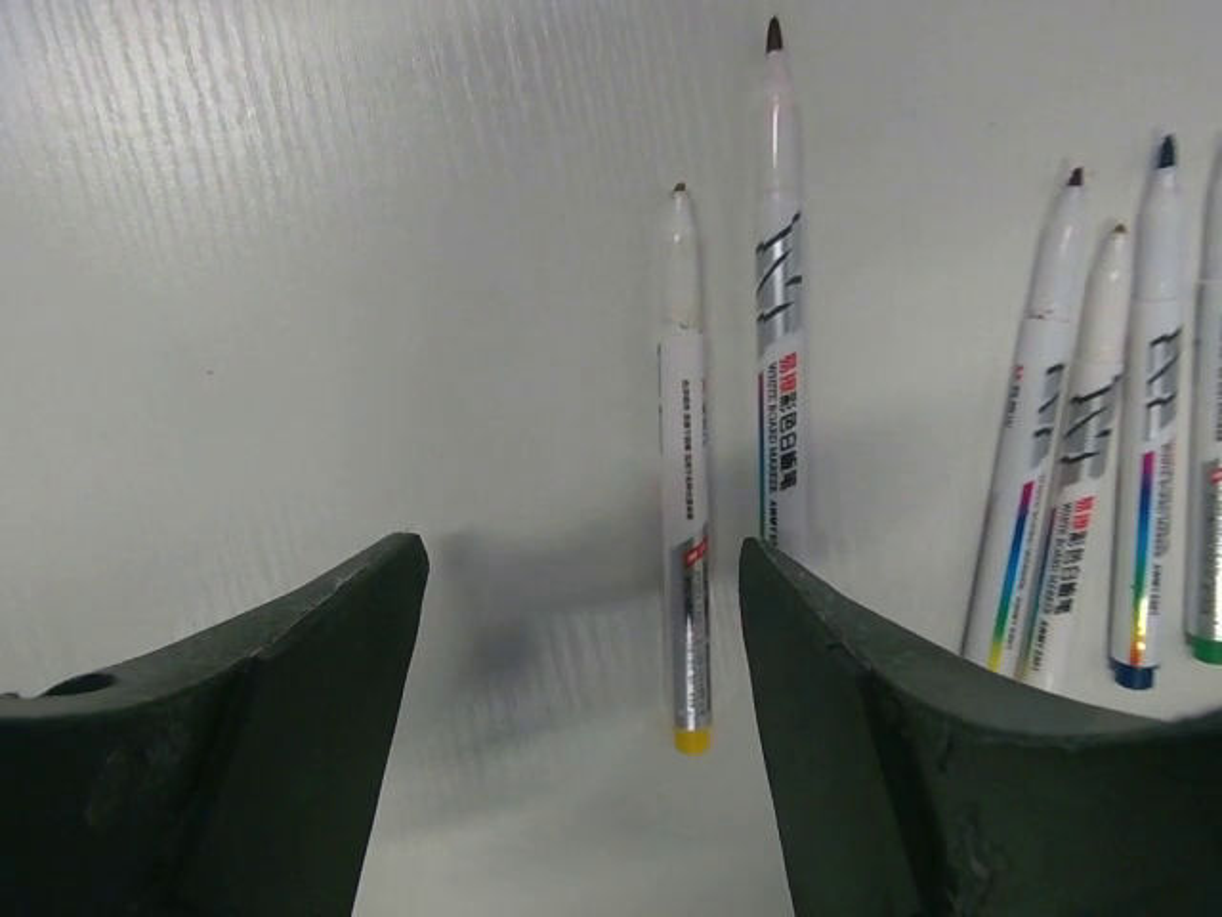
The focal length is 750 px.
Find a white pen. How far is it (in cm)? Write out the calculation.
Location: (1012, 539)
Endpoints: (1006, 415), (1058, 425)
Apparent span = √((1058 − 1006)² + (425 − 415)²) = 53 px
True span ≈ 1.2 cm
Distance from the camera = focal length × true span ÷ apparent span = 750 × 1.2 ÷ 53 = 17.0 cm
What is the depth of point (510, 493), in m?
0.17
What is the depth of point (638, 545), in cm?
17.2
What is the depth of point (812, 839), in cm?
9.4
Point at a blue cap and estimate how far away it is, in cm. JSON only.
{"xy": [1131, 677], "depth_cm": 19.3}
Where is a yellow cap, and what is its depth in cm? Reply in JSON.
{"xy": [690, 740], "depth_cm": 18.0}
